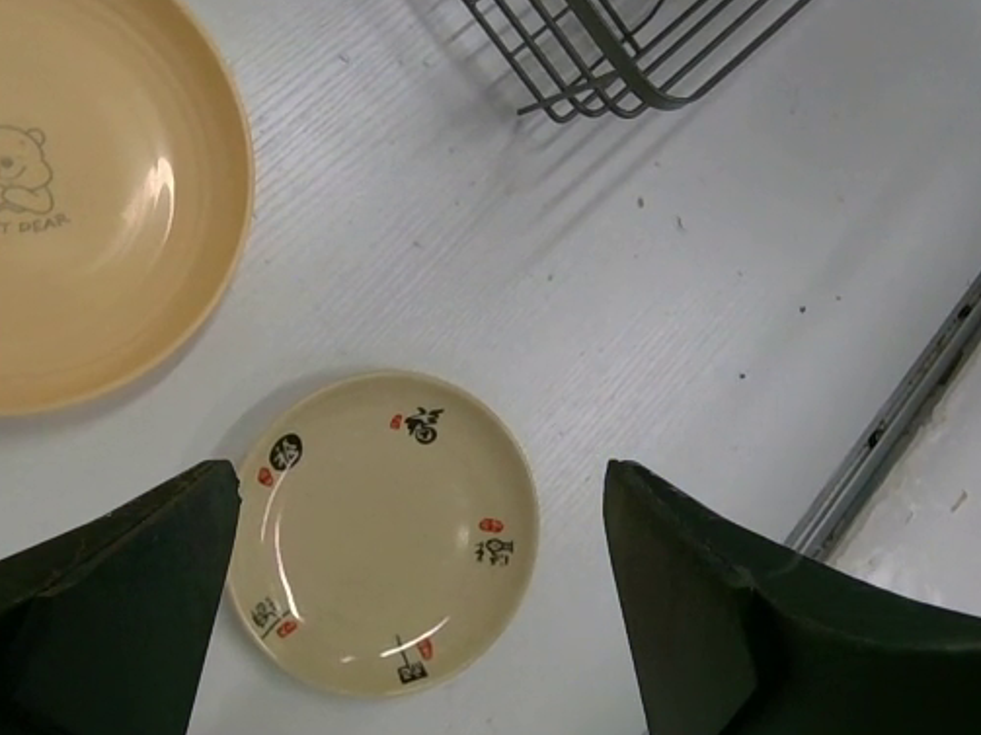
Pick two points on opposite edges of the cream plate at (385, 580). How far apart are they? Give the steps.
Physical size ≈ 15.3 cm
Edge pixels: (367, 696), (405, 373)
Size in the image = sqrt((405 - 367)^2 + (696 - 373)^2) = 325 px
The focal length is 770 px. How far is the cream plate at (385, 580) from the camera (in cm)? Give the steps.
Distance = focal length * physical size / size in the image = 770 * 15.3 / 325 = 36.2 cm
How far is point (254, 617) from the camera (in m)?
0.35
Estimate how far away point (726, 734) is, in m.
0.09
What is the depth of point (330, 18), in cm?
36.0
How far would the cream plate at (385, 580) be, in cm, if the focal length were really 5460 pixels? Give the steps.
Distance = focal length * physical size / size in the image = 5460 * 15.3 / 325 = 257.0 cm
